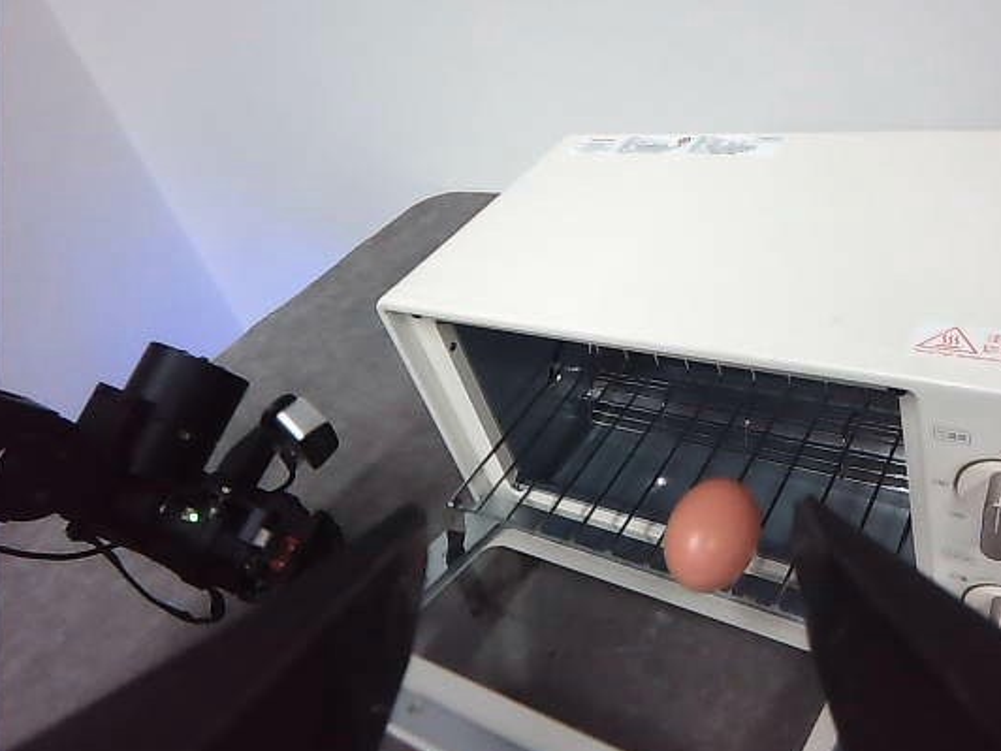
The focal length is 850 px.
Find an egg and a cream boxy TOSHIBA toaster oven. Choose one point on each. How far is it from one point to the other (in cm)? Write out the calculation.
Egg: pixel (712, 535), depth: about 39.0 cm
Cream boxy TOSHIBA toaster oven: pixel (890, 326), depth: about 34.5 cm
Difference across the image: about 11.7 cm
Depth difference = 39.0 - 34.5 = 4.5 cm
Total distance = sqrt(difference across the image^2 + depth difference^2) = sqrt(11.7^2 + 4.5^2) = 12.5 cm
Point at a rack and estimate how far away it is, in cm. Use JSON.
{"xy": [612, 431], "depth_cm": 60.3}
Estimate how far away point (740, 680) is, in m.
0.454
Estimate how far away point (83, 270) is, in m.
1.231
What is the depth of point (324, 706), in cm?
8.8
